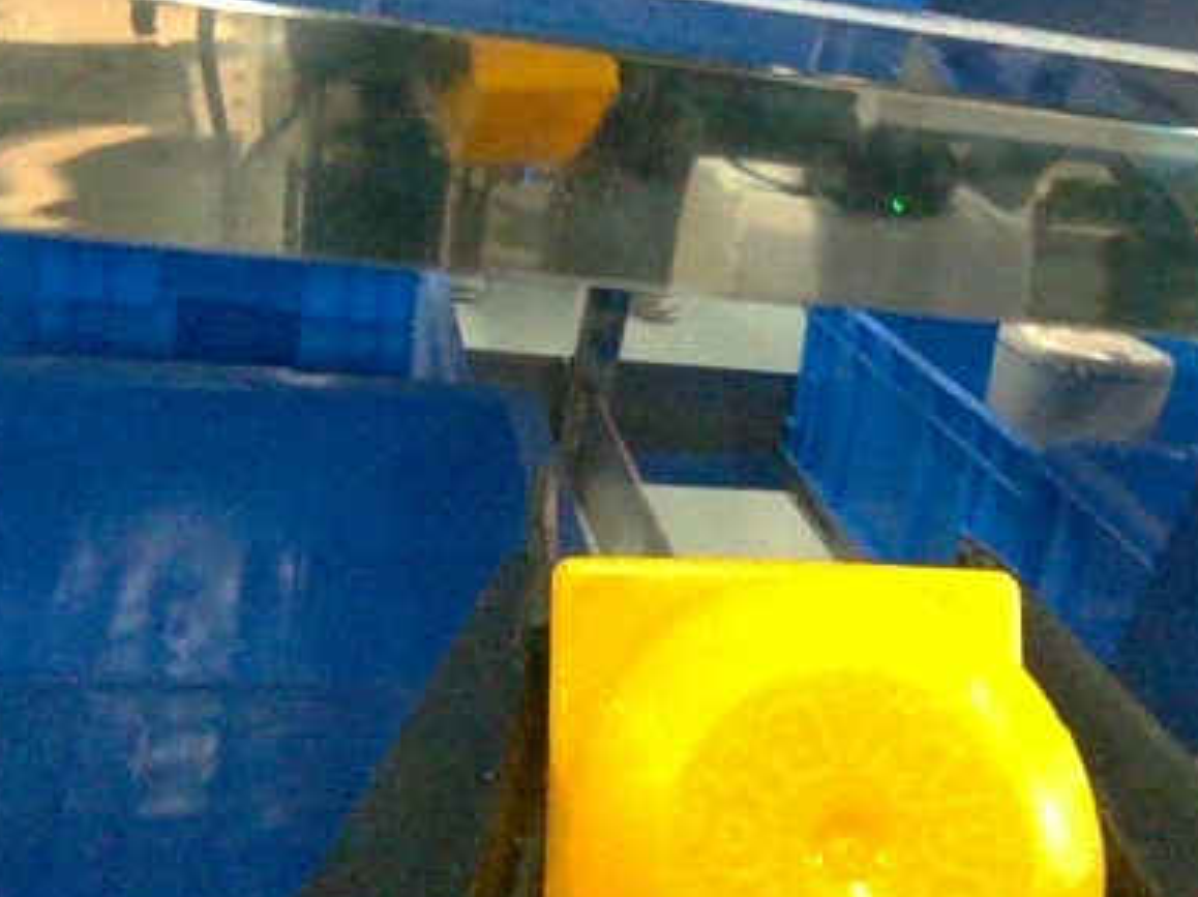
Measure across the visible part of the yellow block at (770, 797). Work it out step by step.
True size ~ 2.9 cm
Edges: (550, 797), (1094, 797)
Apparent size = 1094 - 550 = 544 px
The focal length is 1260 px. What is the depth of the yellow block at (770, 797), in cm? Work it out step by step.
Distance from the camera = focal length * true size / apparent size = 1260 * 2.9 / 544 = 6.7 cm
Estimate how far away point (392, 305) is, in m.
1.026
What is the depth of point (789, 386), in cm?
114.4
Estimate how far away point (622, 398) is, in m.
1.112
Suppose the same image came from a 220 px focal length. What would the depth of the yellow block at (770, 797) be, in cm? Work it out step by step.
Distance from the camera = focal length * true size / apparent size = 220 * 2.9 / 544 = 1.2 cm
